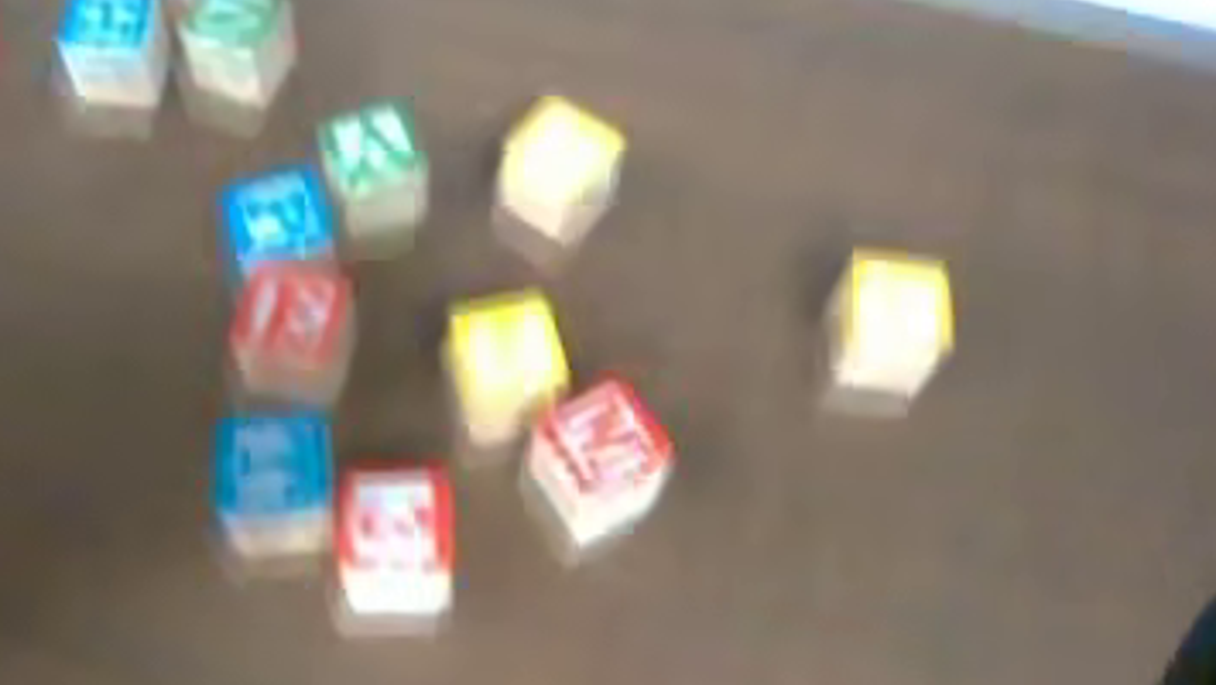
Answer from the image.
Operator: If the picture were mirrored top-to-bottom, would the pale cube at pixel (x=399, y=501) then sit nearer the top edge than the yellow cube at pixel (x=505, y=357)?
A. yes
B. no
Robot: A
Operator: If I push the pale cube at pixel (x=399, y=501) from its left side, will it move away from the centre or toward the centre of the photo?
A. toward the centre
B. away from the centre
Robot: A
